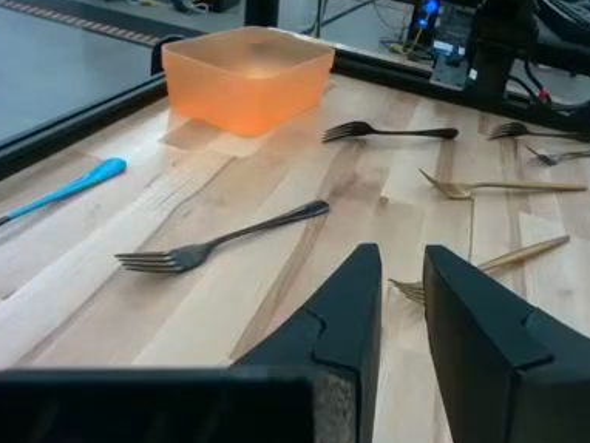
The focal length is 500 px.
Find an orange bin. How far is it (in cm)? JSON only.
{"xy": [238, 77], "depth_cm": 49.8}
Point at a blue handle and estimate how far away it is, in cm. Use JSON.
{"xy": [111, 167], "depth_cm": 41.1}
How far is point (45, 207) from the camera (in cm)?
35.8
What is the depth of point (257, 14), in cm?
198.7
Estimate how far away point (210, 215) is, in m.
0.386
